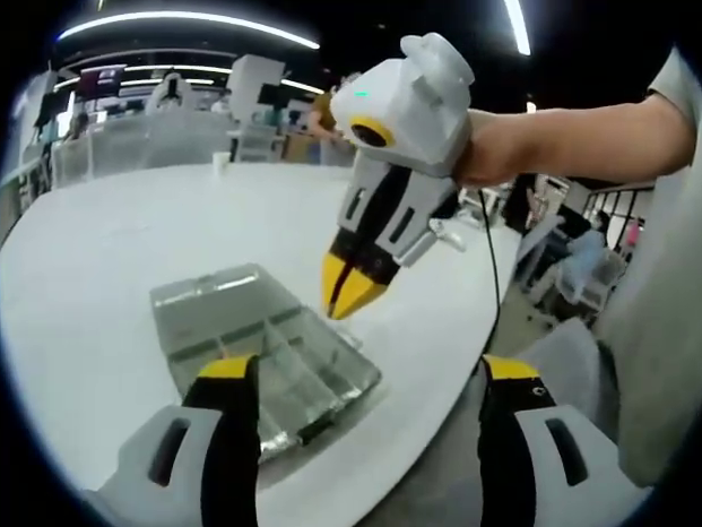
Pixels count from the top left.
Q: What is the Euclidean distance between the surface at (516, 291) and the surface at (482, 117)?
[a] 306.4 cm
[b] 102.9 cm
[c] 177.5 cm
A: [a] 306.4 cm
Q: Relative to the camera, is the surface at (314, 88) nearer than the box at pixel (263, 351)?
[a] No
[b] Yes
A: [a] No
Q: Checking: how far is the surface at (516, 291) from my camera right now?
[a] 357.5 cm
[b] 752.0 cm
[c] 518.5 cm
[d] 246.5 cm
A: [d] 246.5 cm
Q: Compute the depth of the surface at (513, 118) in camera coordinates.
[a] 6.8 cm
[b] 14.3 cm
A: [b] 14.3 cm
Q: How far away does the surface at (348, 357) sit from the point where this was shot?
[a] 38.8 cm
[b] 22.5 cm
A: [b] 22.5 cm
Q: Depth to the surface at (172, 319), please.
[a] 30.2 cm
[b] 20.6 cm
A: [b] 20.6 cm
